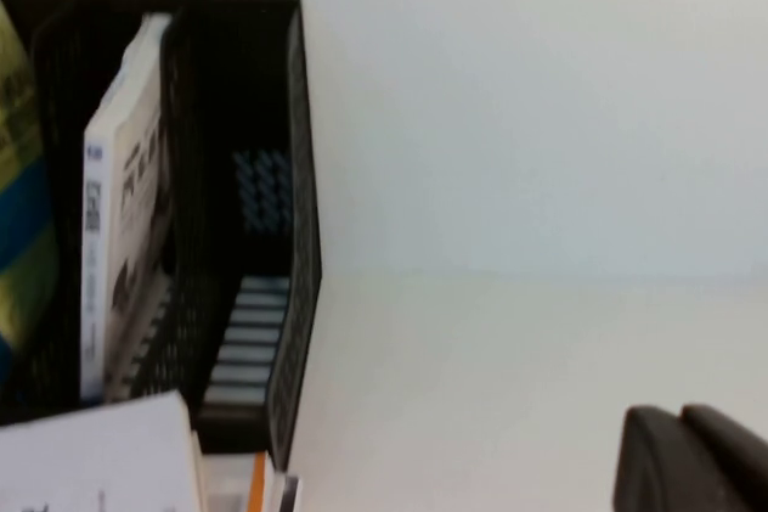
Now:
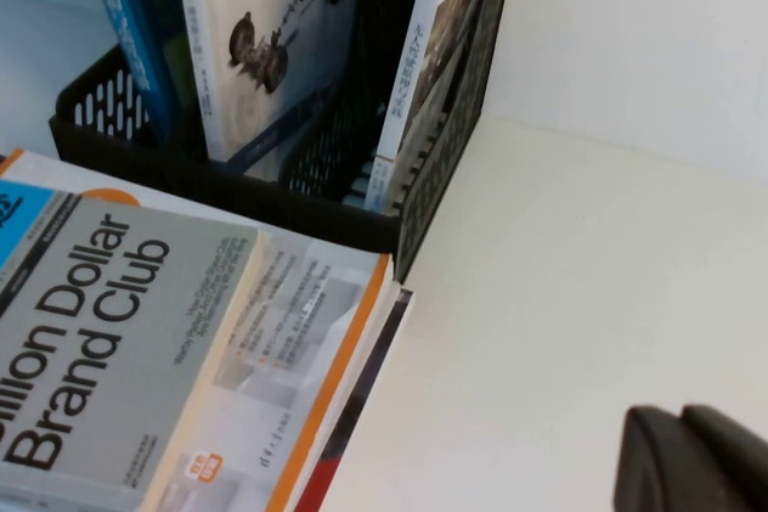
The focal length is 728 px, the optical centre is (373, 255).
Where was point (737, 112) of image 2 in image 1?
[542, 222]
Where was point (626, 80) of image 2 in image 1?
[442, 216]
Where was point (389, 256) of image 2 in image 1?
[265, 453]
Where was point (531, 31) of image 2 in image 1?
[347, 192]
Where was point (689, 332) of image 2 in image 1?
[561, 436]
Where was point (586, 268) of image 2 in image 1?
[455, 399]
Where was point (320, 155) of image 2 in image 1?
[173, 362]
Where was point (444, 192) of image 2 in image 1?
[306, 360]
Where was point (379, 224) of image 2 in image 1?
[247, 425]
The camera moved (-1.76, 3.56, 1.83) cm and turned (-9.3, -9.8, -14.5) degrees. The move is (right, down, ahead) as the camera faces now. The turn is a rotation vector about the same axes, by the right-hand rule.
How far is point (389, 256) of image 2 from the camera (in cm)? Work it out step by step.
Same point in image 1: (265, 453)
Lens distortion: small
Without the rotation = (265, 453) rotated by (9.3, 9.8, 14.5) degrees = (361, 313)
Parallax in y = 313 − 256 = 57 px
Pixels from centre = 313 − 255 = 58 px
Depth = (focal length × move down − pixels from centre × move ahead) / parallax = (728 × 3.56 − 58 × 1.83) / 57 = (2591.68 − 106.14) / 57 = 2485.54 / 57 = 43.6 cm
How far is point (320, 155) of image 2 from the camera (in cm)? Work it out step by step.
Same point in image 1: (173, 362)
Lens distortion: small
Without the rotation = (173, 362) rotated by (9.3, 9.8, 14.5) degrees = (297, 207)
Parallax in y = 207 − 155 = 52 px
Pixels from centre = 207 − 255 = -48 px
Depth = (focal length × move down − pixels from centre × move ahead) / parallax = (728 × 3.56 − (-48) × 1.83) / 52 = (2591.68 − (-87.84)) / 52 = 2679.52 / 52 = 51.5 cm
